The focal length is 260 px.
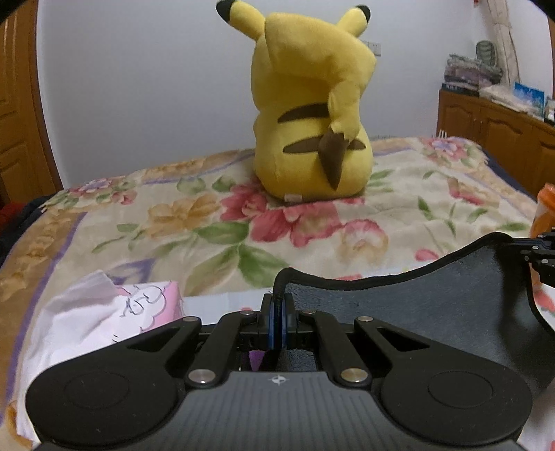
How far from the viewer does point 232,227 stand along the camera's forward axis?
1.327ft

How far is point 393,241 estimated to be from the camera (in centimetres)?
36.1

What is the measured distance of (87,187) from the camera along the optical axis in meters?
0.54

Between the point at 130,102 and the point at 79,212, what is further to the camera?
the point at 130,102

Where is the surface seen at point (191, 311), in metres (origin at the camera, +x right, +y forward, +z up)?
(-0.091, 0.246, -0.073)

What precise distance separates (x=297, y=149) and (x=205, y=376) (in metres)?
0.40

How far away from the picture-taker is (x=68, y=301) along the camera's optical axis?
137 millimetres

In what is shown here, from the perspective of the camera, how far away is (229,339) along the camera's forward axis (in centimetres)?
7.9

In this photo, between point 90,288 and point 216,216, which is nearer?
point 90,288

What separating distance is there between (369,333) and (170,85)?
56.95 inches

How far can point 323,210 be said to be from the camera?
0.42 meters

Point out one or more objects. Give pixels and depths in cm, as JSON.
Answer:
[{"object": "yellow plush toy", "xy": [312, 111], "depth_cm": 39.2}, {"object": "floral blanket", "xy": [215, 228], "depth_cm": 40.5}, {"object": "pink tissue pack", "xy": [145, 301], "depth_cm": 17.7}]

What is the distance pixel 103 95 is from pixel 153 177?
991 millimetres

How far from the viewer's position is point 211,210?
460 millimetres

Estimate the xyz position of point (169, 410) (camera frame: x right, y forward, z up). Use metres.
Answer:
(-0.024, 0.044, -0.037)

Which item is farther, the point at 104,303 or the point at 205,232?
the point at 205,232

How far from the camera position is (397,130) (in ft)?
4.86

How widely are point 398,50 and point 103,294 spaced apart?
177.8cm
